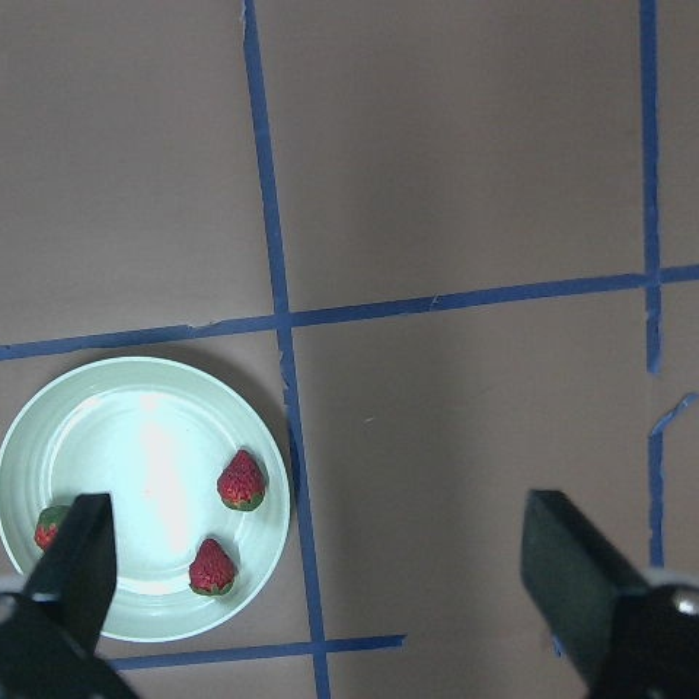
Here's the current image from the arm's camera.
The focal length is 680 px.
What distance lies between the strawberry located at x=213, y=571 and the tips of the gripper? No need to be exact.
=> 32 cm.
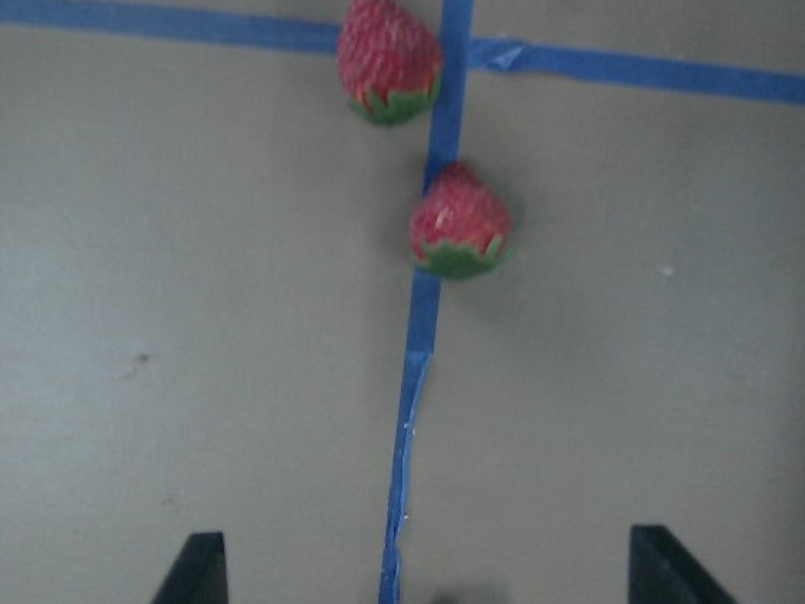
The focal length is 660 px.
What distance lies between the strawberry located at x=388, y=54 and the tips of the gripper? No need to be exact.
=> 13 cm.
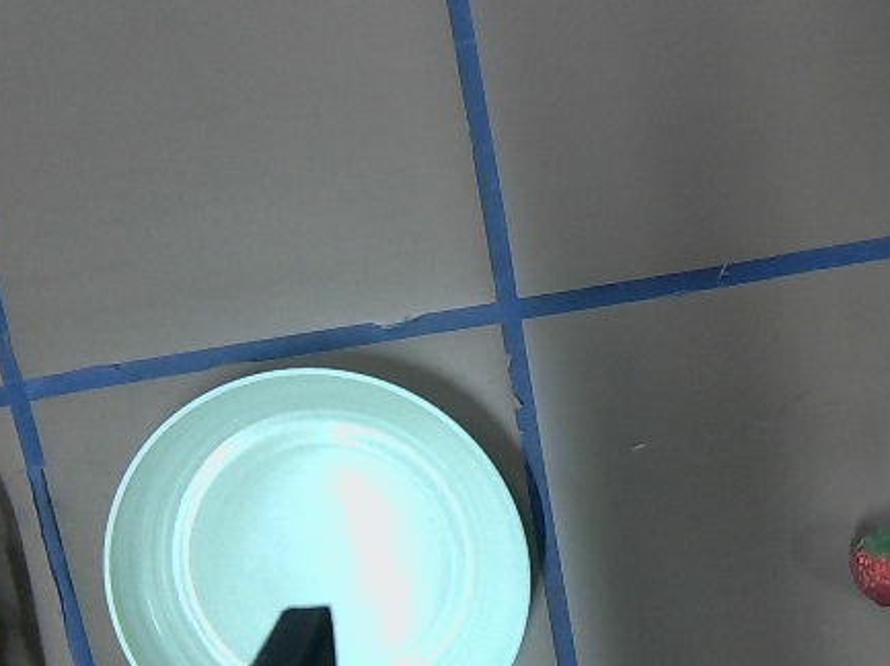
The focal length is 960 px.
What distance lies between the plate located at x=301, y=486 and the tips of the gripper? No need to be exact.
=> 32 cm.
